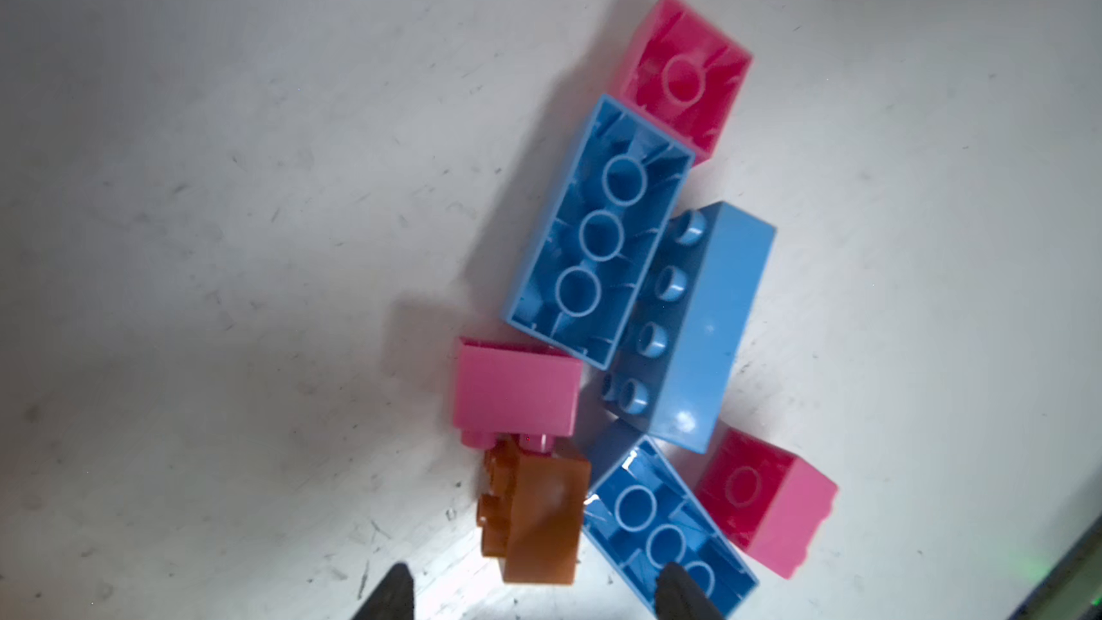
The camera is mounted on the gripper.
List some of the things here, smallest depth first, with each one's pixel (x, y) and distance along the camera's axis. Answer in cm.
- pink toy brick: [530, 393]; 11.0 cm
- brown toy brick: [530, 518]; 11.2 cm
- blue toy brick: [668, 379]; 11.7 cm
- blue toy brick: [606, 214]; 12.0 cm
- pink toy brick: [769, 501]; 12.9 cm
- blue toy brick: [640, 513]; 13.2 cm

